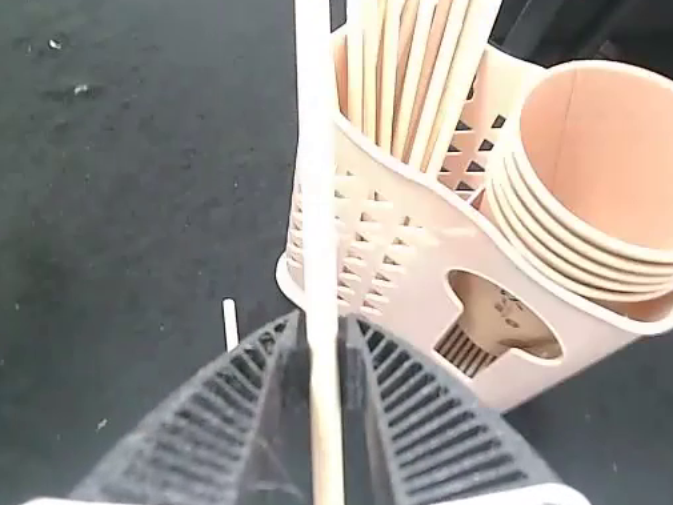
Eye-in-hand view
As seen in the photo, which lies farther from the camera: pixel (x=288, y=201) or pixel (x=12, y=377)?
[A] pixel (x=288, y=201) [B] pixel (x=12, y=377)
A
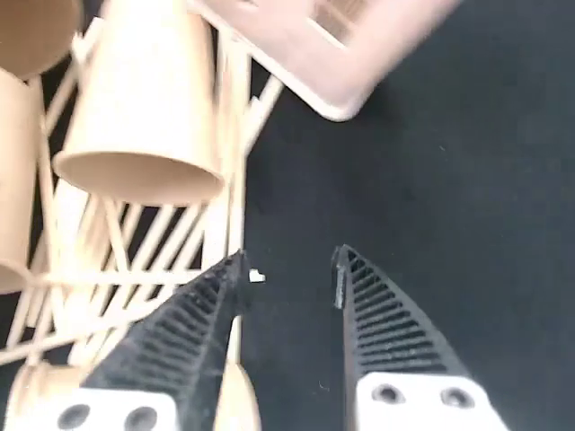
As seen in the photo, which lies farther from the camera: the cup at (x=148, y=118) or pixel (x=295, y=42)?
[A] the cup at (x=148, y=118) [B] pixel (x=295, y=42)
B
